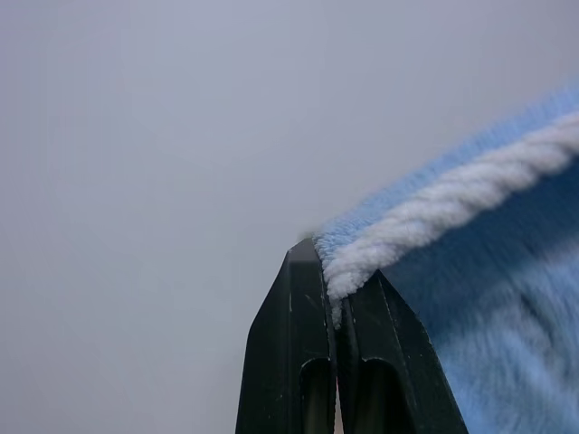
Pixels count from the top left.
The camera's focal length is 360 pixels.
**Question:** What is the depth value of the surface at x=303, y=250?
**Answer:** 0.079 m

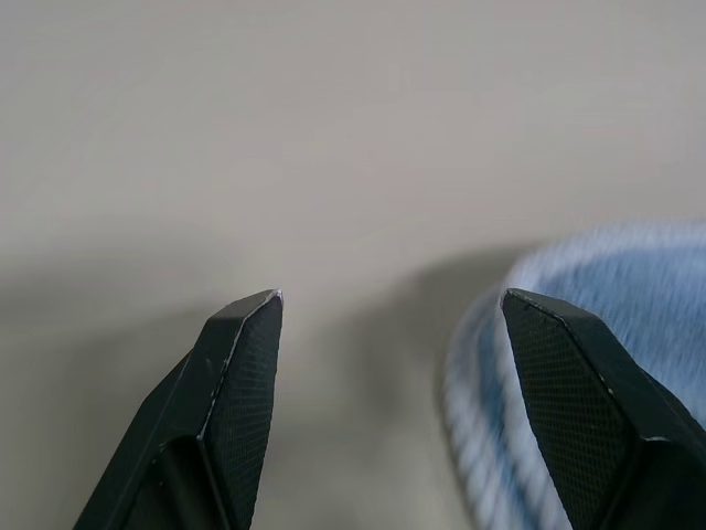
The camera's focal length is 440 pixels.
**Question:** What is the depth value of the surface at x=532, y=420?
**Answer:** 0.089 m

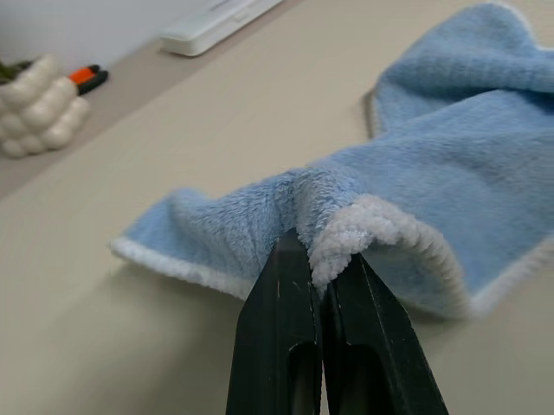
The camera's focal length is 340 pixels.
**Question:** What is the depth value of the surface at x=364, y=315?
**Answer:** 0.063 m

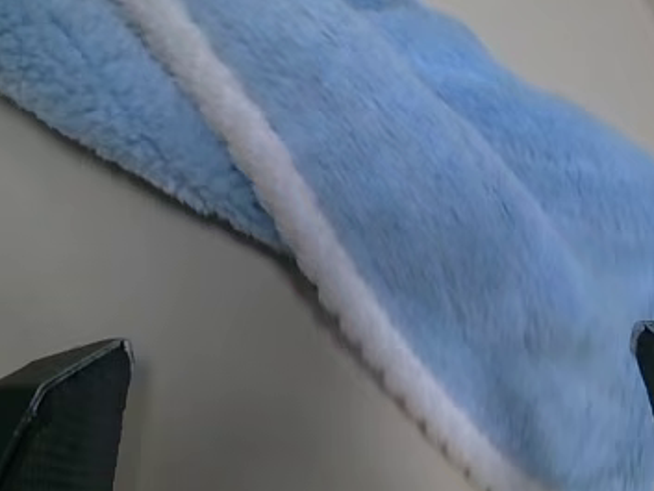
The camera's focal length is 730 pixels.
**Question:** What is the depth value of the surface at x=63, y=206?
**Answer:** 0.104 m

